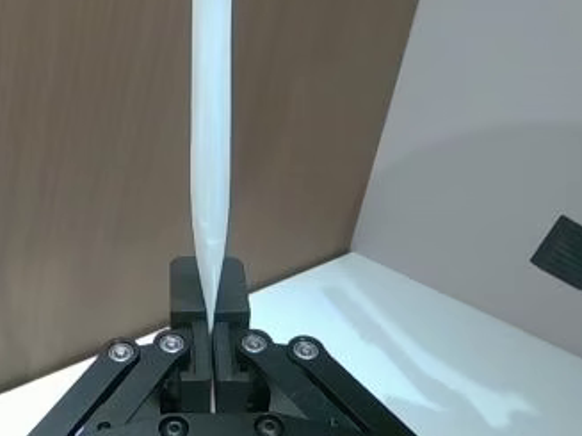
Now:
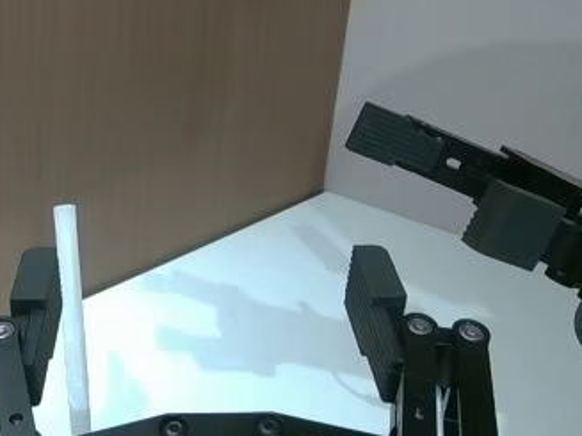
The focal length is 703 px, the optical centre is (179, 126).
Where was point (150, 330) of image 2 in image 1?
hidden
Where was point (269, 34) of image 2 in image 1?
[325, 87]
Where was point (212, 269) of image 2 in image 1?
hidden
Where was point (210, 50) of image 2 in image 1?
[270, 98]
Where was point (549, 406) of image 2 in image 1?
out of view
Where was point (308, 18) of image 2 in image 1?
[362, 74]
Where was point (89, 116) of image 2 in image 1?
[148, 156]
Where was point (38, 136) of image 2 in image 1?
[96, 172]
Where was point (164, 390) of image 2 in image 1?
out of view
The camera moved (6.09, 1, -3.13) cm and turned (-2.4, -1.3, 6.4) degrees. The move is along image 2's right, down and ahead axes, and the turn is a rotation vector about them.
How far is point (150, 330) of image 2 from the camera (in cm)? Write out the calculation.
In image 1: hidden, so can't triangulate
Depth by eye ≈ 56.0 cm
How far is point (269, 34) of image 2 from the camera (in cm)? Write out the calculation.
In image 1: (325, 87)
Lens distortion: small
Without the rotation = (325, 87) rotated by (2.4, 1.3, -6.4) degrees = (335, 40)
Shift in x = 335 - 269 = 66 px
Pixels from centre = 335 - 179 = 156 px
Depth = (focal length × move right - pixels from centre × move ahead) / shift = (703 × 6.09 - 156 × (-3.13)) / 66 = (4281.27 - (-488.28)) / 66 = 4769.55 / 66 = 72.3 cm
